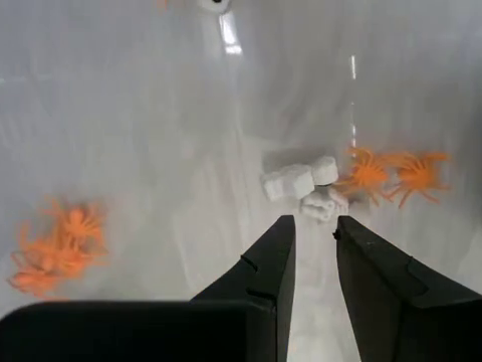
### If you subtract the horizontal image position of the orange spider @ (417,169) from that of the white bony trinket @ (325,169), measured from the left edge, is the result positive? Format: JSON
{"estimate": "no"}

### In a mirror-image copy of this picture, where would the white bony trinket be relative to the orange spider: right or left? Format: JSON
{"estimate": "right"}

